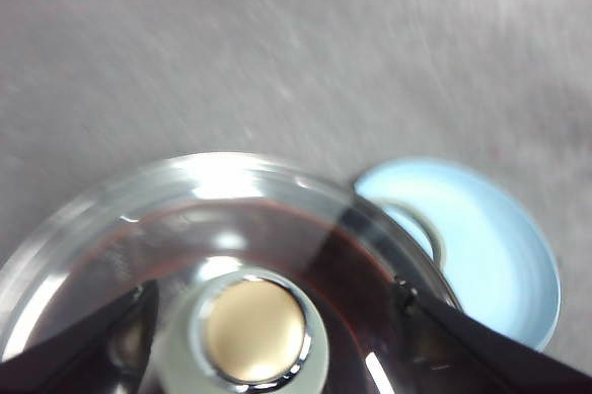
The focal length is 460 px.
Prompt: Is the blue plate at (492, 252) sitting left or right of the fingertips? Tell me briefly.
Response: right

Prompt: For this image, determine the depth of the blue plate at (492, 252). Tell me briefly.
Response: The blue plate at (492, 252) sits about 17.1 inches away.

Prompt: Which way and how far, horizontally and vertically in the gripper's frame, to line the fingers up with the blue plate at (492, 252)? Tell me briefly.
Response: It's 8.0 inches right and 5.0 inches down.

